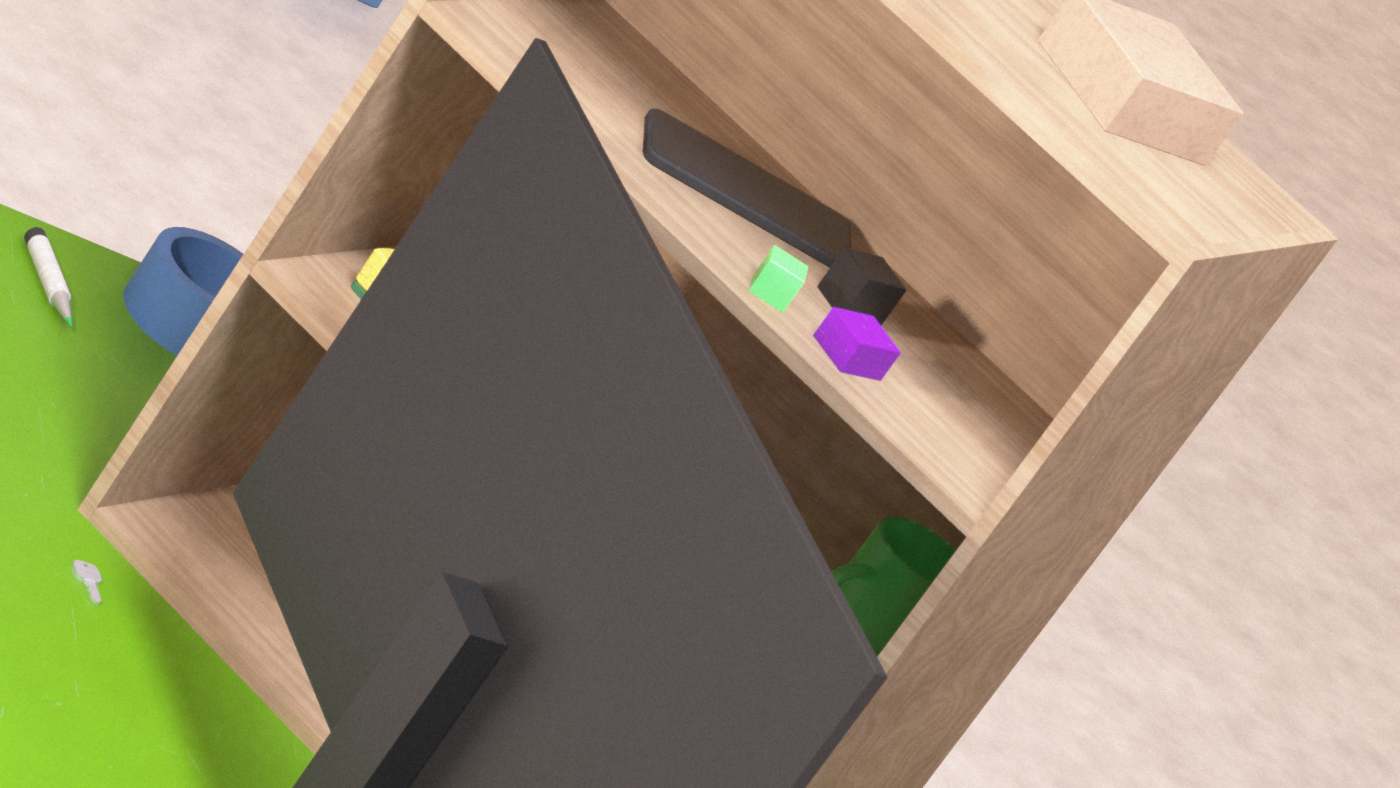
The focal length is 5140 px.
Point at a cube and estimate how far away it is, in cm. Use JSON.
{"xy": [862, 284], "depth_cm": 307.0}
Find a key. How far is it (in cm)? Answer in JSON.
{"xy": [88, 578], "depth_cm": 321.3}
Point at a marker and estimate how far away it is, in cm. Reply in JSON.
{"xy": [49, 271], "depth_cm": 349.1}
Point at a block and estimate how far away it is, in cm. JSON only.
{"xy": [778, 278], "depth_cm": 303.1}
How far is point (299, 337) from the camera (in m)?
3.316
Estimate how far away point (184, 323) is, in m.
3.517
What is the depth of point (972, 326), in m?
3.168
